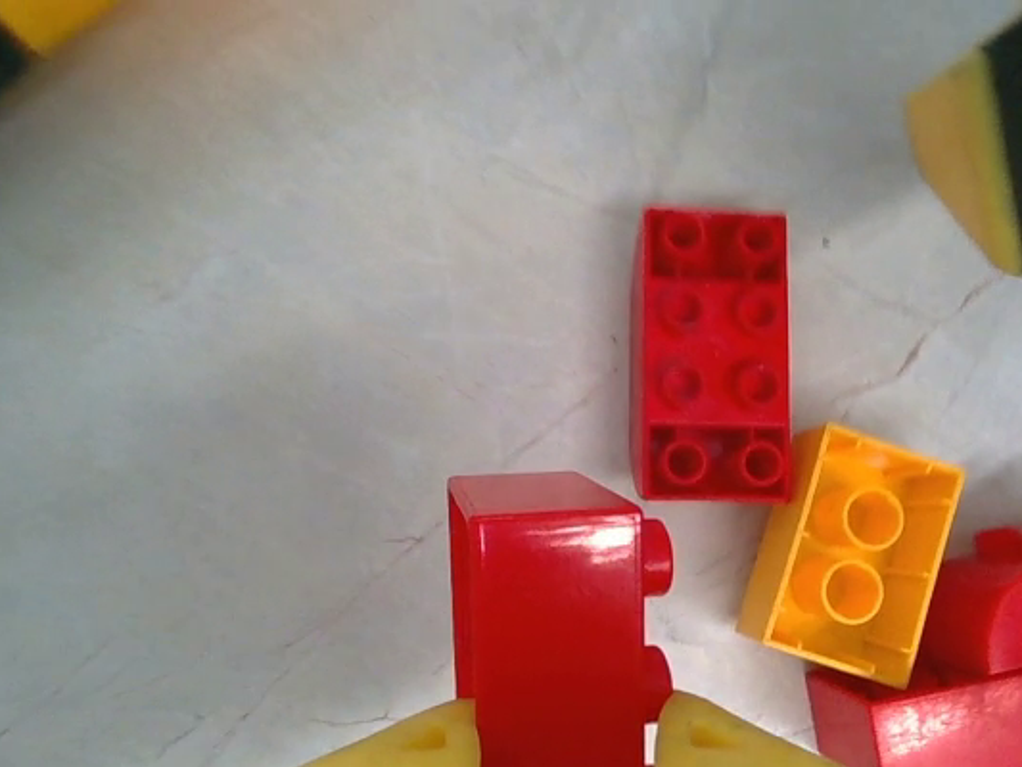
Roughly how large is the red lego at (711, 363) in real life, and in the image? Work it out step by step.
Physical size ≈ 6.1 cm
Edge pixels: (711, 213), (711, 497)
Apparent size = 497 - 213 = 284 px
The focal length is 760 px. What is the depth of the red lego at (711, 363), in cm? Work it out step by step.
Distance = focal length × physical size / apparent size = 760 × 6.1 / 284 = 16.3 cm
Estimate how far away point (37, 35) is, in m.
0.145
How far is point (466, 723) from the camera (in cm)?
8.3
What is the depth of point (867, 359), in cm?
18.2
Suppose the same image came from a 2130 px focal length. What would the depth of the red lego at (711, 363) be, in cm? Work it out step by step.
Distance = focal length × physical size / apparent size = 2130 × 6.1 / 284 = 45.8 cm
